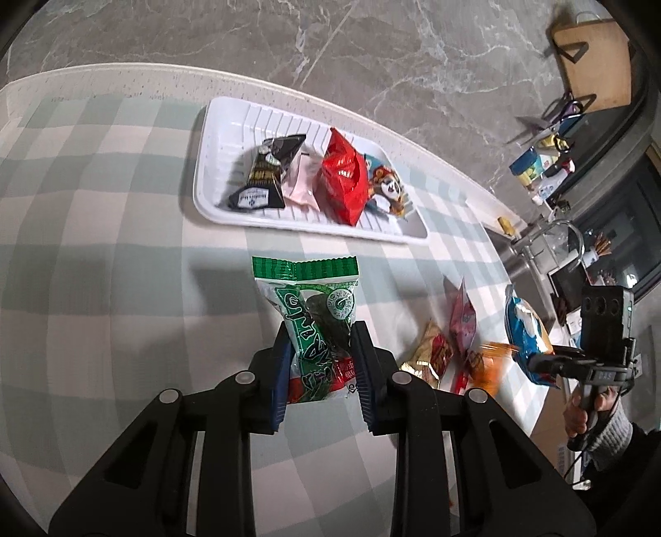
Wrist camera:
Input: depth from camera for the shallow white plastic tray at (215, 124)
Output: 24.7 centimeters.
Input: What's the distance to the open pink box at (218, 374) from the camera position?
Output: I can't tell, because I don't see any open pink box.
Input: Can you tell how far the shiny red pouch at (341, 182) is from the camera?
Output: 24.9 centimeters.
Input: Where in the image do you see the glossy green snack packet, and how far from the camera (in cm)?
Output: (316, 314), 11.1 centimeters
